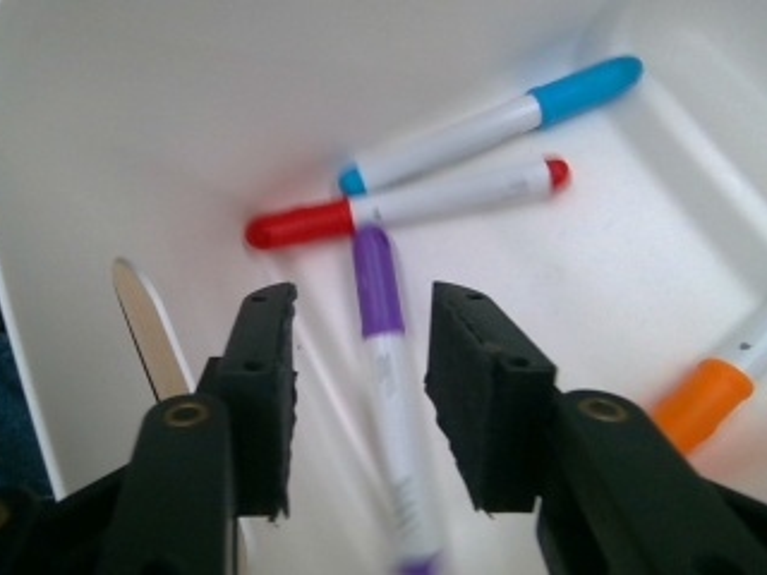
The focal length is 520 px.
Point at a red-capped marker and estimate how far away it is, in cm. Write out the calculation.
Position in the image: (425, 200)
Edge pixels: (245, 234), (568, 174)
Size in the image = sqrt((568 - 245)^2 + (234 - 174)^2) = 329 px
Physical size ≈ 13.3 cm
Depth = focal length * physical size / size in the image = 520 * 13.3 / 329 = 21.0 cm
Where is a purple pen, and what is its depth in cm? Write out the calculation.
Position in the image: (406, 451)
Edge pixels: (378, 403), (416, 397)
Size in the image = sqrt((416 - 378)^2 + (403 - 397)^2) = 38 px
Physical size ≈ 1.5 cm
Depth = focal length * physical size / size in the image = 520 * 1.5 / 38 = 20.5 cm
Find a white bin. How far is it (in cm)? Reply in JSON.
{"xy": [164, 118], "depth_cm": 15.1}
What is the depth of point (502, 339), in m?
0.079
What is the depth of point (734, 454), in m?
0.180
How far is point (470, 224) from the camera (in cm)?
21.7
